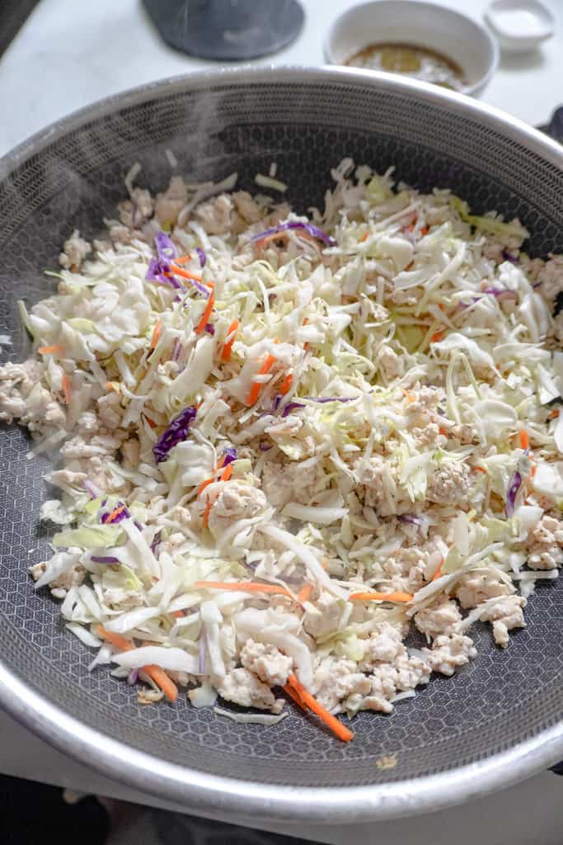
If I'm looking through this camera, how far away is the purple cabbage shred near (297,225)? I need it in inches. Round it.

26

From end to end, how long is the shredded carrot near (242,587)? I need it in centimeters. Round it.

5

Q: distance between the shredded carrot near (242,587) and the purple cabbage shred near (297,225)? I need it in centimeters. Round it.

22

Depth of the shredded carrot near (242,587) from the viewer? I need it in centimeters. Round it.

55

